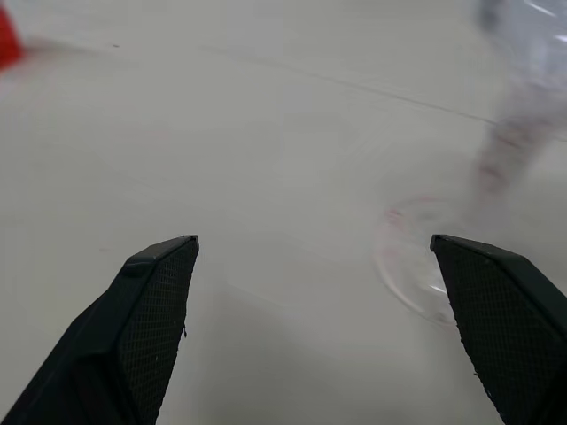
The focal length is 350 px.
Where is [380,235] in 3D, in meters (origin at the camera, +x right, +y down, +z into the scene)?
(0.052, 0.012, 0.179)

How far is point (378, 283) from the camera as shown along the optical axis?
159mm

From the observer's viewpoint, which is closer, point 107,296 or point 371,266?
point 107,296

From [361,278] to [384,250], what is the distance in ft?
0.074

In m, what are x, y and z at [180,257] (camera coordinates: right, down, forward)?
(-0.025, 0.011, 0.089)

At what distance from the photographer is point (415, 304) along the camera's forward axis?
0.486ft

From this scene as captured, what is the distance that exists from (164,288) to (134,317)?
1.4 centimetres

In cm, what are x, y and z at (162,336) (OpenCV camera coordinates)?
(-2.5, 2.7, 7.4)

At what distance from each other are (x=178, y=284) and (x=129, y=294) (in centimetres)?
2.1

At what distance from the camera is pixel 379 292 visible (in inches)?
6.07

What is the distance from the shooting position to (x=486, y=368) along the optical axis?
0.077m

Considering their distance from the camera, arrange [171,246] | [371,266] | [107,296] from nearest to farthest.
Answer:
[107,296] → [171,246] → [371,266]

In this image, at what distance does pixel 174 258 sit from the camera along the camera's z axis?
8.5 cm

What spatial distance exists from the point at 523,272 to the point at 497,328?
0.51 inches

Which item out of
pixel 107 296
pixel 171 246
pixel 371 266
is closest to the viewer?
pixel 107 296

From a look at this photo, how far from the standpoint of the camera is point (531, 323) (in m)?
0.063

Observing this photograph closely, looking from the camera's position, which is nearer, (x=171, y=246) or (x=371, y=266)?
(x=171, y=246)

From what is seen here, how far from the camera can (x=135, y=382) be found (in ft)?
0.205

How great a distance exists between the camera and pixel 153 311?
71mm

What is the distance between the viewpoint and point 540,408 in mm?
62
